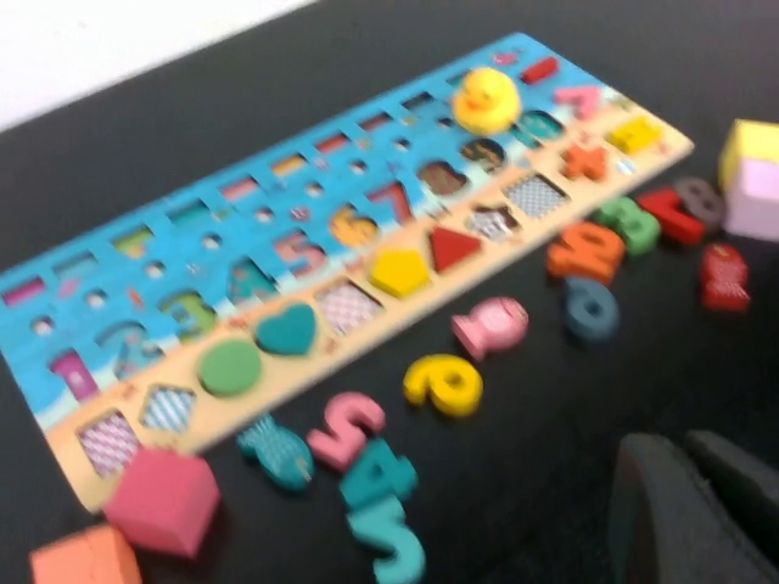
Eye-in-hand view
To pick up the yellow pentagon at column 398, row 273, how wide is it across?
1.4 inches
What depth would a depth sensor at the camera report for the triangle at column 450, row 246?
17.8 inches
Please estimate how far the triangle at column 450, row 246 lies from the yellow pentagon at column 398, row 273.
1.5 inches
